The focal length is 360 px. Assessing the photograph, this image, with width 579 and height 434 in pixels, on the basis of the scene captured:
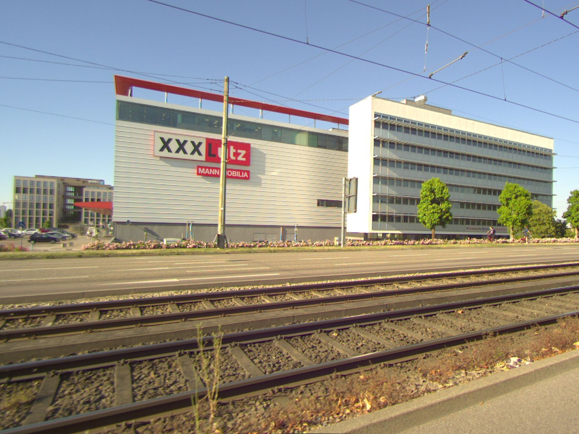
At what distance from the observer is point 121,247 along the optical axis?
886 inches

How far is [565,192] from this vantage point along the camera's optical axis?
46.7m

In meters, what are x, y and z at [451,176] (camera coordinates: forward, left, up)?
(74.75, -35.13, 8.40)

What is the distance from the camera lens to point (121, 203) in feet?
212

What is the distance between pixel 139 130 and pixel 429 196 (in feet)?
171

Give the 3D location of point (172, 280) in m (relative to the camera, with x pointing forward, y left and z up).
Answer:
(9.82, 3.13, -1.65)

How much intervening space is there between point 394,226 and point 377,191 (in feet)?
27.4

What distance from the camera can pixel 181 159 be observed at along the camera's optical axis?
226 feet

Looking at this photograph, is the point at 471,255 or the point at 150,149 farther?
the point at 150,149

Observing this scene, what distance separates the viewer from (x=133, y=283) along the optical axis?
9.50 metres

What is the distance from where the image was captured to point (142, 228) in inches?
2609

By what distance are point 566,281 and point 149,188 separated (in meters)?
66.2

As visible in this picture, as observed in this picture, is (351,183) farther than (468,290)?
Yes

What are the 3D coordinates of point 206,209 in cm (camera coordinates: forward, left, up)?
(7065, 1592, 143)

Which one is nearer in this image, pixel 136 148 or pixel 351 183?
pixel 351 183

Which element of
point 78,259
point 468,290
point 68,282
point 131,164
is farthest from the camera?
point 131,164

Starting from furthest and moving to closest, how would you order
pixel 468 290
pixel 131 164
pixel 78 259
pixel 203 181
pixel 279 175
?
pixel 279 175 > pixel 203 181 > pixel 131 164 > pixel 78 259 > pixel 468 290

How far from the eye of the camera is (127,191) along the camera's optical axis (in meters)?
65.2

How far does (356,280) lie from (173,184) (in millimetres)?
63609

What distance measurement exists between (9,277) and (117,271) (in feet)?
8.56

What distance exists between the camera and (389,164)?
6777cm

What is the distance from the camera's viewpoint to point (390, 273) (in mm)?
11176

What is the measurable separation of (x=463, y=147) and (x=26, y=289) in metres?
82.5
